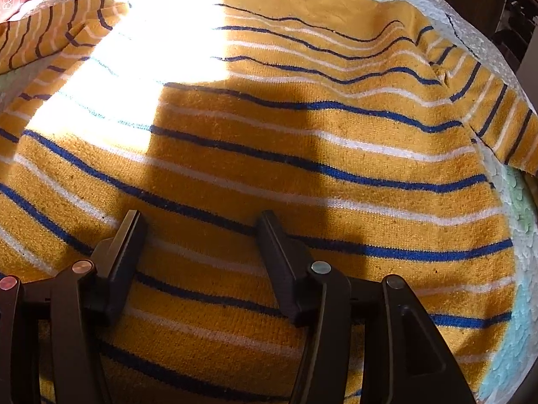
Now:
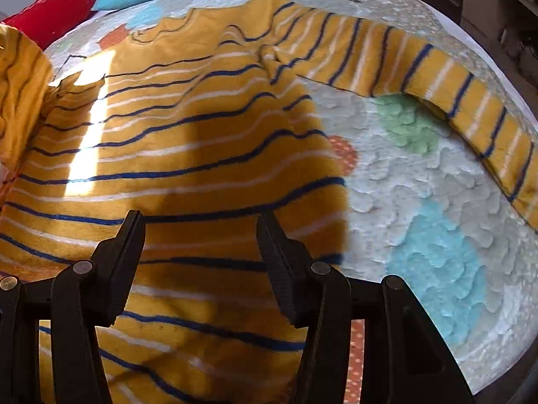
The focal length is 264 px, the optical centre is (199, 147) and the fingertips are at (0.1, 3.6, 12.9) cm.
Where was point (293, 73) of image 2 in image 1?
[459, 107]
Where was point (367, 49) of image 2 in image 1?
[511, 118]
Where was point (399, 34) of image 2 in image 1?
[537, 122]
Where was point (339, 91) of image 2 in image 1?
[484, 145]
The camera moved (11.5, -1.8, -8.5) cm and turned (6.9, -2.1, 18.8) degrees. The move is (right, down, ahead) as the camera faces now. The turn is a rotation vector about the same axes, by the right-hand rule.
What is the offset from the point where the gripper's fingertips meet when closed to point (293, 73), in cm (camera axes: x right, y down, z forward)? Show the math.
Match in image 1: (459, 107)
Lens distortion: too large to triangulate
Depth ≈ 21.4 cm
Right of the camera ≈ 8.2 cm
Down from the camera ≈ -6.5 cm
From the fingertips = (right, down, depth) − fingertips = (8.2, -6.5, 21.4) − (0.1, 3.6, 12.9) = (8.1, -10.1, 8.5) cm
Is that point where the fingertips would close? no
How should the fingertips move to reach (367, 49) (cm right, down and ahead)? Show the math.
Match in image 1: (511, 118)
Lens distortion: too large to triangulate
Depth ≈ 18.5 cm
Right of the camera ≈ 14.6 cm
Down from the camera ≈ -8.6 cm
From the fingertips = (right, down, depth) − fingertips = (14.6, -8.6, 18.5) − (0.1, 3.6, 12.9) = (14.5, -12.2, 5.6) cm
Is that point where the fingertips would close? no
